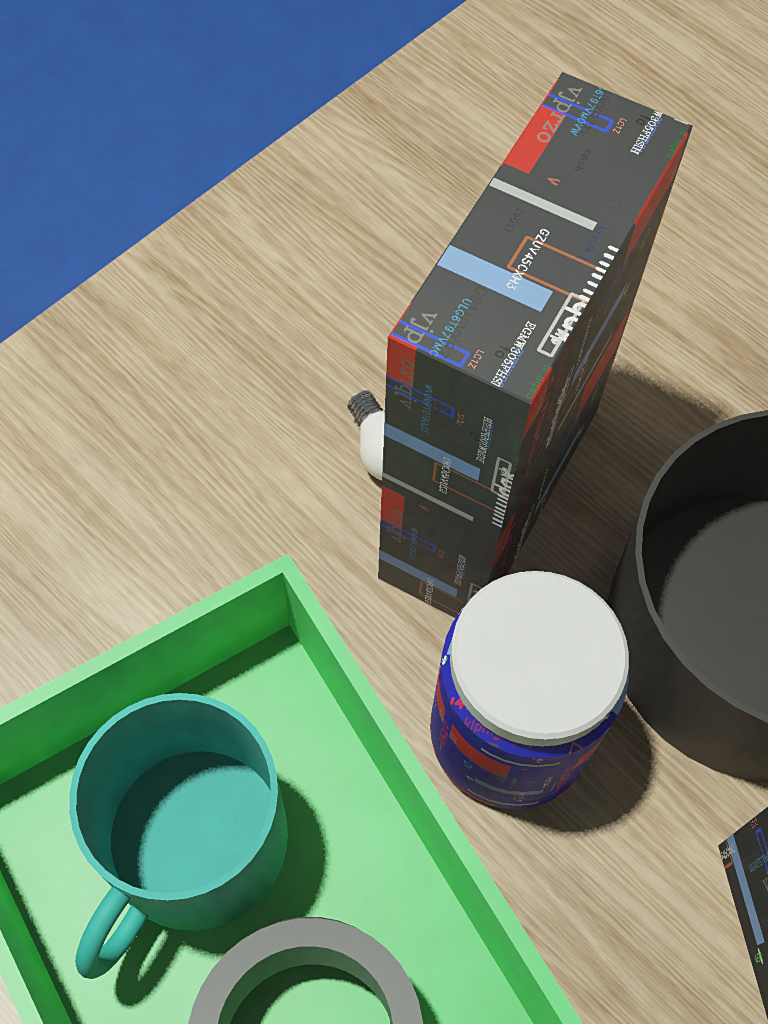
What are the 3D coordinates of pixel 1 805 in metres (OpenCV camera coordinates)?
(-0.192, 0.148, 0.640)

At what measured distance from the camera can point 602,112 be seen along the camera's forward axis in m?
0.538

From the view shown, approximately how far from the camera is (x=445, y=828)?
56.8 cm

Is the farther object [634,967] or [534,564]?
[534,564]

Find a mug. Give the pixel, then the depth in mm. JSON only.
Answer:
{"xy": [175, 820], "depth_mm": 635}

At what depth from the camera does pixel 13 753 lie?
2.038ft

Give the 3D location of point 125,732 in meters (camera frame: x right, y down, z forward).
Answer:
(-0.119, 0.101, 0.584)

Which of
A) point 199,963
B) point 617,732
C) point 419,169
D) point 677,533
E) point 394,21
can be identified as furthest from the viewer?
point 394,21

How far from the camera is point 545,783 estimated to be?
598 millimetres

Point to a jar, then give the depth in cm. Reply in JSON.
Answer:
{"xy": [527, 688], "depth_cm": 54.6}

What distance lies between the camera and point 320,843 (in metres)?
0.635

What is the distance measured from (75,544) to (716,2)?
0.588 metres

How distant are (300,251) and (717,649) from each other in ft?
1.150

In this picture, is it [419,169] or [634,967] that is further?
[419,169]

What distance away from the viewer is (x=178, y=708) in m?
0.583

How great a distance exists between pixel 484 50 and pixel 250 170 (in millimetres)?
190

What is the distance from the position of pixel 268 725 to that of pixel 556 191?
30.9 centimetres

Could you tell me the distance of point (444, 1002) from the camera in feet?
1.981

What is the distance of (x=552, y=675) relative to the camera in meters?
0.549
